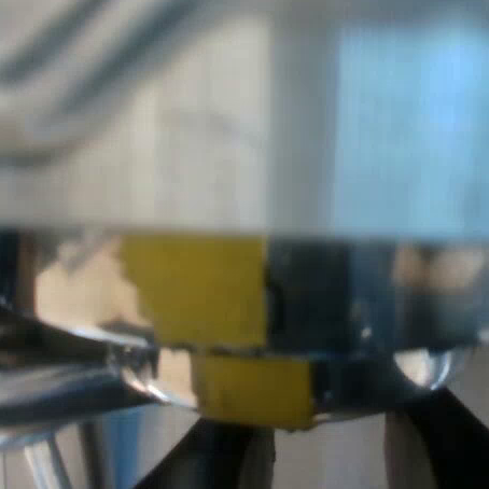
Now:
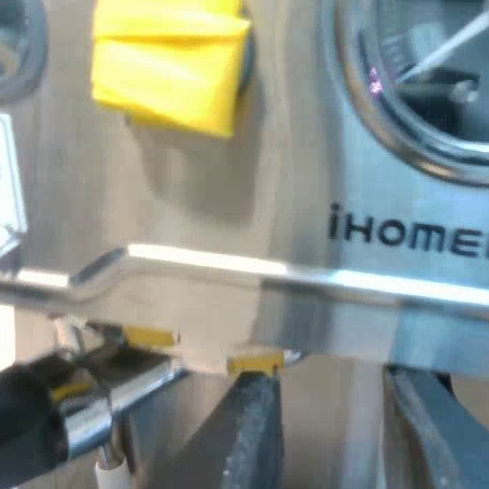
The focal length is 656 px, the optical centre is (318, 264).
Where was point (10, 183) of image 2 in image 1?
out of view
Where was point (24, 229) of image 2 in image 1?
out of view
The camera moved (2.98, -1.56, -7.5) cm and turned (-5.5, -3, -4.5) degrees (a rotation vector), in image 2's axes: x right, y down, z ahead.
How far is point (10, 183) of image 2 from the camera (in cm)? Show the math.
In image 1: out of view, so can't triangulate
Depth by eye ≈ 11.3 cm
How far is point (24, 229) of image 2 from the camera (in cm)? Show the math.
In image 1: out of view, so can't triangulate
Depth by eye ≈ 11.7 cm
